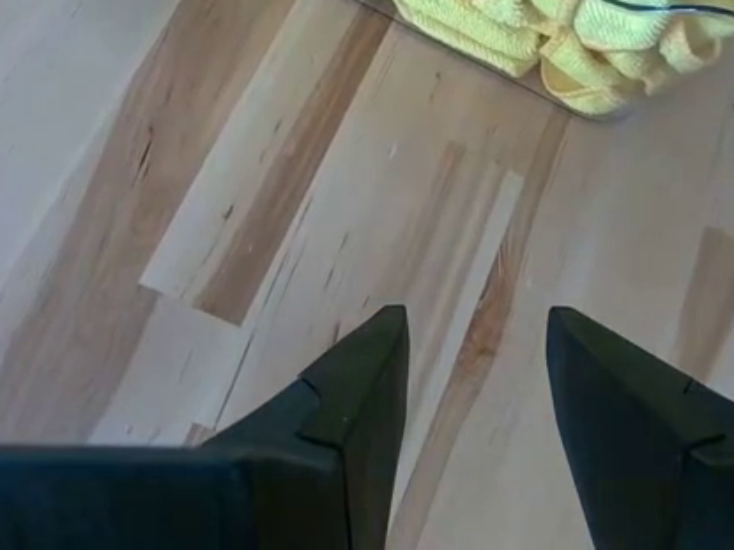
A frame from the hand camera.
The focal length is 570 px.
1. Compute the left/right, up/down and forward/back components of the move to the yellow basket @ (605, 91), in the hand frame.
The yellow basket @ (605, 91) is 6.5 cm to the right, 3.0 cm up and 16.2 cm forward.
